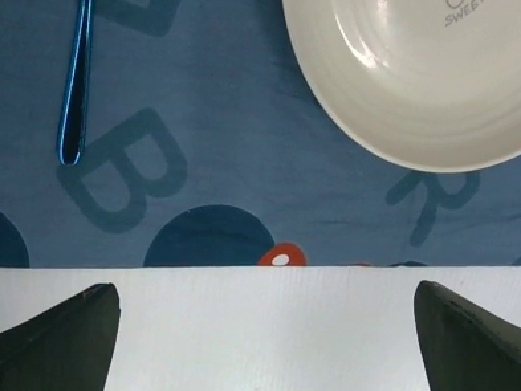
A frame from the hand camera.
**Question:** What is the Euclidean distance from the gripper fingertips to the plate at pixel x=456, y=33?
**Answer:** Around 19.0 cm

**Question:** Sideways move to line up with the shiny blue utensil, please.
**Answer:** 8.5 cm left

**Question:** Advance the TCP 5.8 cm along its approach direction: would it remain short of the shiny blue utensil? (yes/no)
**Answer:** Yes

